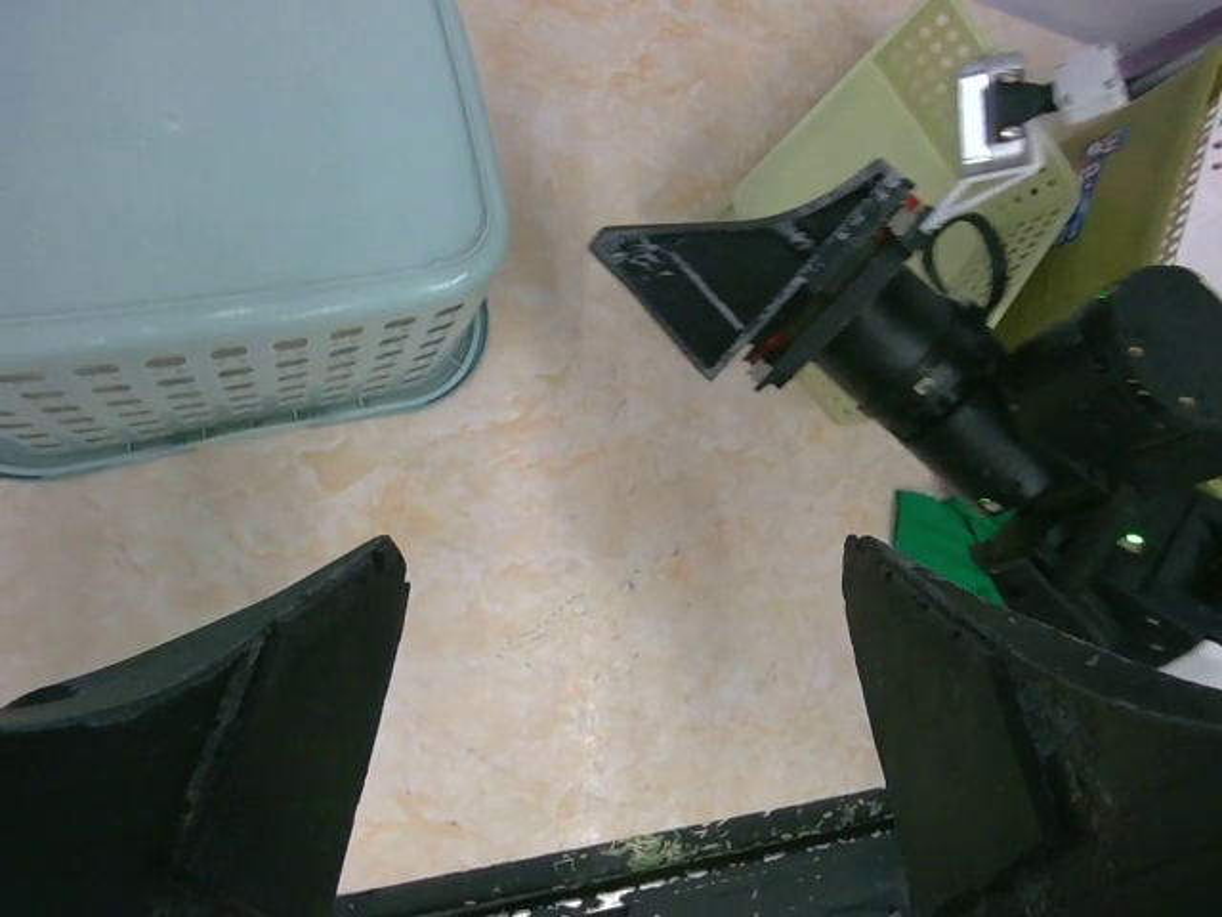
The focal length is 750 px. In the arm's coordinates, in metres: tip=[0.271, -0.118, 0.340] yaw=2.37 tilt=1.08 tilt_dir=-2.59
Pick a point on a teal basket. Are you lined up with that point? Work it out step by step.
Teal basket: pixel (230, 174)
Spot straight below the gripper: (407, 568)
Error right in the picture ~ -0.091 m
Error up in the picture ~ 0.139 m
Picture right, in the arm's axes = (cos(yaw), sin(yaw)) = (cos(2.37), sin(2.37)) = (-0.717, 0.697)
Picture up, in the arm's axes = (-sin(yaw), cos(yaw)) = (-0.697, -0.717)
Move = error right * picture right + error up * picture up = -0.091 * (-0.717, 0.697) + 0.139 * (-0.697, -0.717) = (-0.032, -0.163) m
New position = tip + move = (0.271, -0.118) + (-0.032, -0.163) = (0.239, -0.281) m
Length of the move = sqrt((-0.032)**2 + (-0.163)**2) = 0.166 m
Lined up (within 0.02 m)? 0.166 >= 0.02, so no
